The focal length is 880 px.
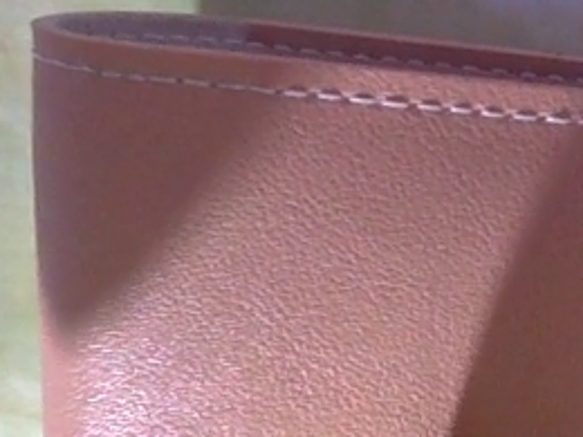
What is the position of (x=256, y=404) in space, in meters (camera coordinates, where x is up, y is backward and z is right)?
(-0.019, -0.090, -0.003)

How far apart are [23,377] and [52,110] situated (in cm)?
5.1

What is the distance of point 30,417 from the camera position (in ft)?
0.417

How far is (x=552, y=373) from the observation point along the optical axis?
0.273 feet

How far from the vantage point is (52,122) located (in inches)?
3.46

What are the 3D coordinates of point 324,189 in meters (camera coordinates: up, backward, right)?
(0.003, -0.081, 0.003)

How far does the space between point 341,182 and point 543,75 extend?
0.023m

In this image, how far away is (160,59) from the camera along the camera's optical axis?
0.268 feet

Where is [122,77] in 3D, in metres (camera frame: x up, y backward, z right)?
(0.013, -0.083, -0.015)

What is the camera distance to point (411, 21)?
0.096 m

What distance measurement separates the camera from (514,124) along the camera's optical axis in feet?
0.250

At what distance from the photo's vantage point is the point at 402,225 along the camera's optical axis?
8.1 centimetres

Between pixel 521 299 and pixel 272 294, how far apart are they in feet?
0.078

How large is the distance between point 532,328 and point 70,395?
48mm

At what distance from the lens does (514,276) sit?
81mm

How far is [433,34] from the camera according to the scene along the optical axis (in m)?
0.096

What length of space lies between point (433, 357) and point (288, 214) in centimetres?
2.0
